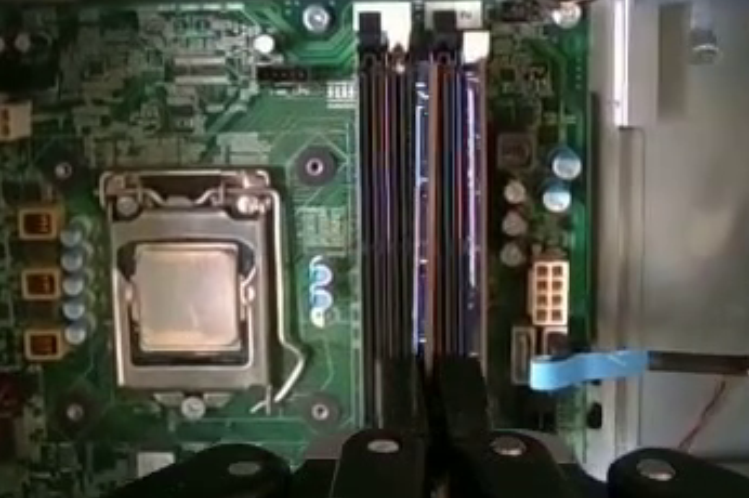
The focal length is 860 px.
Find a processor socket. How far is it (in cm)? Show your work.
Position in the image: (187, 308)
Edges: (190, 171), (211, 391)
Apparent size = √((211 − 190)² + (391 − 171)²) = 221 px
Real size ≈ 6.6 cm
Depth = focal length × real size / apparent size = 860 × 6.6 / 221 = 25.7 cm
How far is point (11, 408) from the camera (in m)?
0.261
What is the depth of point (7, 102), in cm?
25.0
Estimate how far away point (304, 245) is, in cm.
25.6
